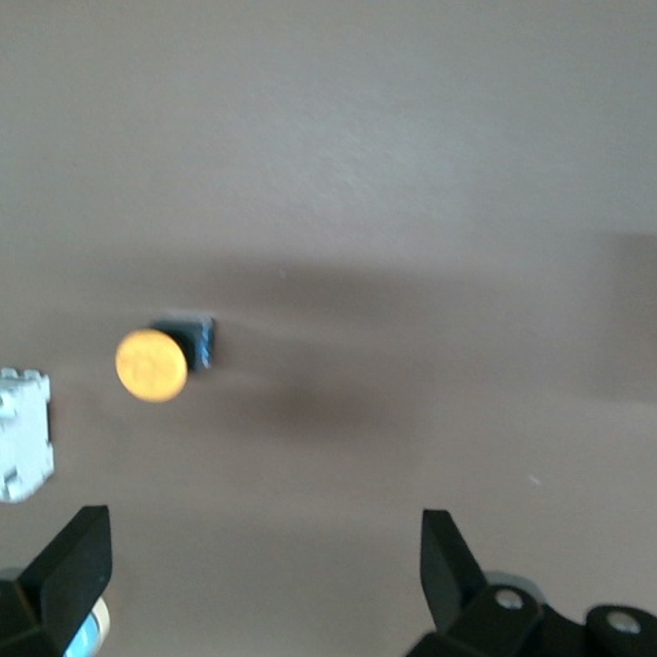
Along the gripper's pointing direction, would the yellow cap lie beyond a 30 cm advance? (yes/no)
No.
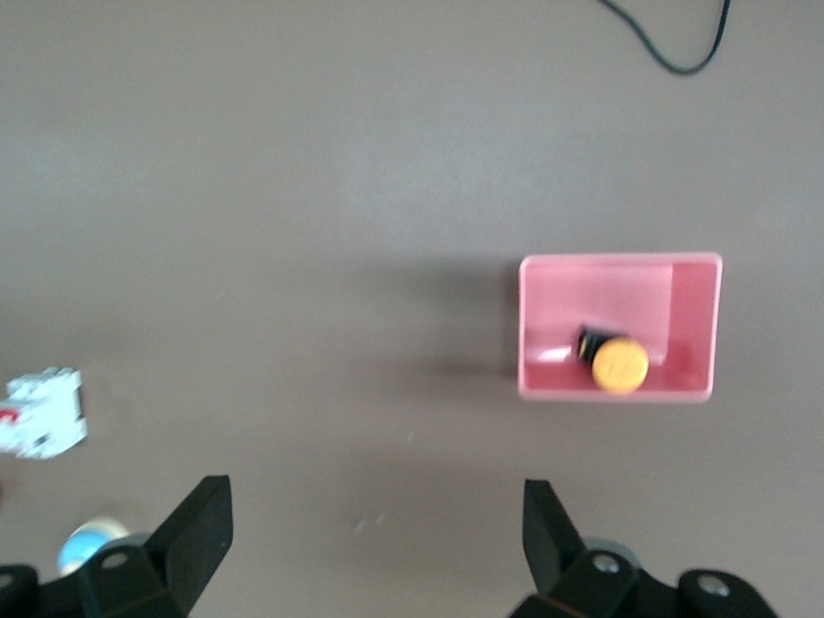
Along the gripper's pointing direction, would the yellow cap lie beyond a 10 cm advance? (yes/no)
Yes.
